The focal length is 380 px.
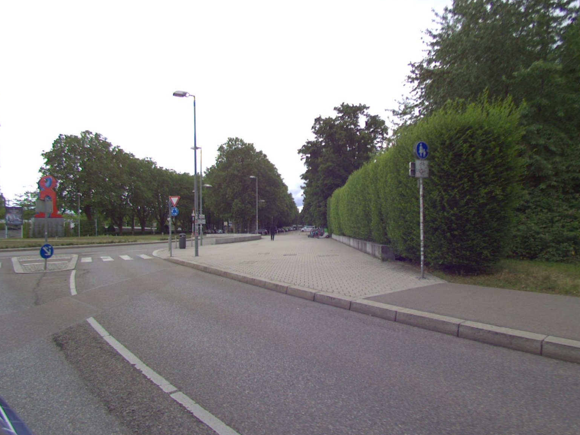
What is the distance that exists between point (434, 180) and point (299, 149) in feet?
118

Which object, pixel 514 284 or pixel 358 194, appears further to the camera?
pixel 358 194

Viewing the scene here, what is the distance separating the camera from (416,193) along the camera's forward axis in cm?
1008

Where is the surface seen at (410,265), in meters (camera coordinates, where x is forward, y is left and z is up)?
(10.76, -3.47, -1.33)

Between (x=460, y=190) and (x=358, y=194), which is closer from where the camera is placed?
(x=460, y=190)

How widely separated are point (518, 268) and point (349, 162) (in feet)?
112

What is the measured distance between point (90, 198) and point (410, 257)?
81321 millimetres

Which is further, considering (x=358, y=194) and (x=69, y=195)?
(x=69, y=195)

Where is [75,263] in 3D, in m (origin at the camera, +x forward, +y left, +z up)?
(16.77, 9.46, -1.97)

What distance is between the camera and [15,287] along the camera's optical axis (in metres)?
9.20

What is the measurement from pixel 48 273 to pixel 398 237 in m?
11.4

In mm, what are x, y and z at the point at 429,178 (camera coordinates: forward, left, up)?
(9538, -3570, 974)

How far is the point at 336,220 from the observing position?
1126 inches

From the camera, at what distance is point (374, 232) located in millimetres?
15403

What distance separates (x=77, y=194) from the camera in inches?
3108

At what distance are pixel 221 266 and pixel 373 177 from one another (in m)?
7.09

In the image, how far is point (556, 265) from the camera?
9.35m

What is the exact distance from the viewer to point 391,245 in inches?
508

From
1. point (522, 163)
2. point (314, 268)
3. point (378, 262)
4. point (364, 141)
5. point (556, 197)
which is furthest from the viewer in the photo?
point (364, 141)

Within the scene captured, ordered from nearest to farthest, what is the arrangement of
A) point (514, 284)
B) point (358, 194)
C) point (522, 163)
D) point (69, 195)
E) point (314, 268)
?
point (514, 284) < point (522, 163) < point (314, 268) < point (358, 194) < point (69, 195)

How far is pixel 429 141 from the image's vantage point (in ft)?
29.8

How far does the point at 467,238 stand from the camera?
28.8ft

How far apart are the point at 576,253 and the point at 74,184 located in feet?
280
